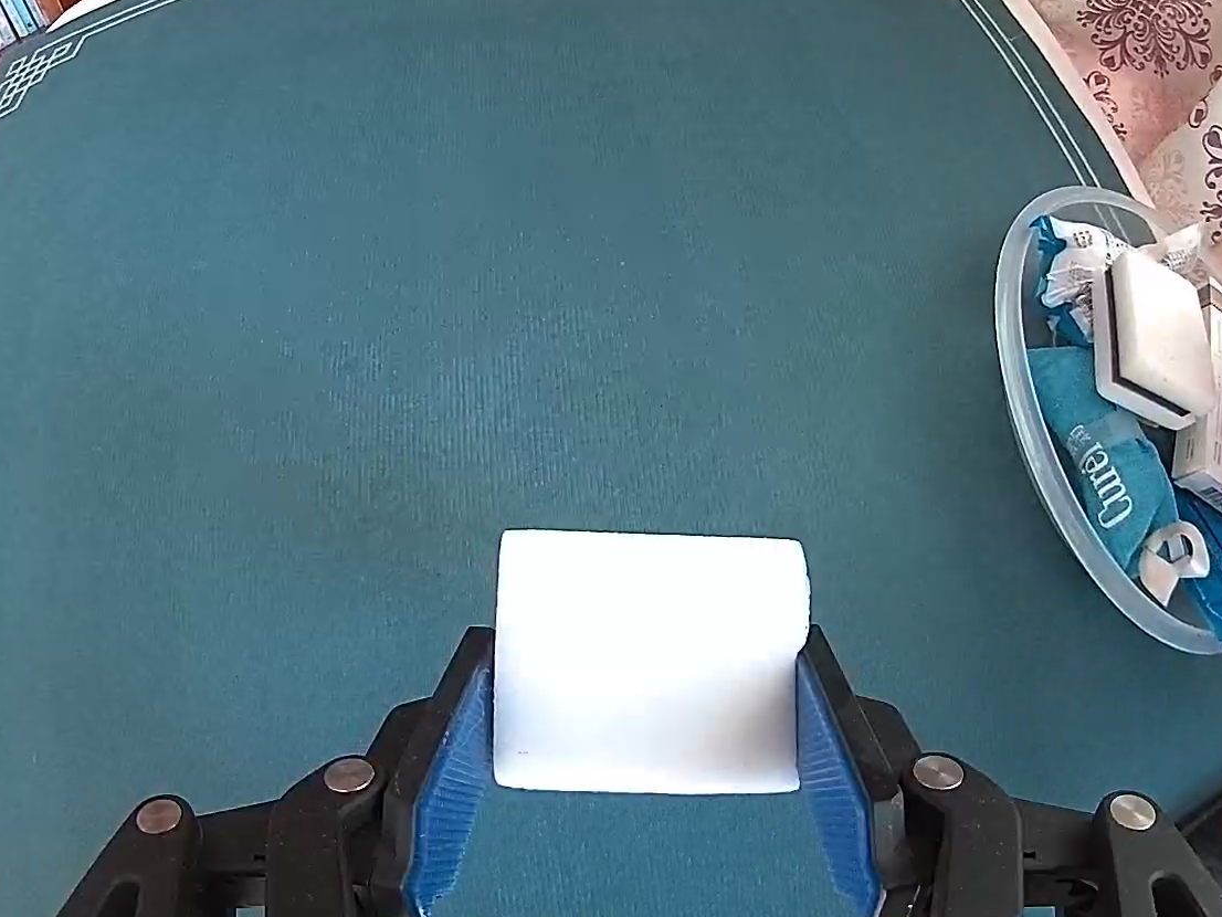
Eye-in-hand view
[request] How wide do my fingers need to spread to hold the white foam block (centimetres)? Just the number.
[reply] 5
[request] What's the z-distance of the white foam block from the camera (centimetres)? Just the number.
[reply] 11
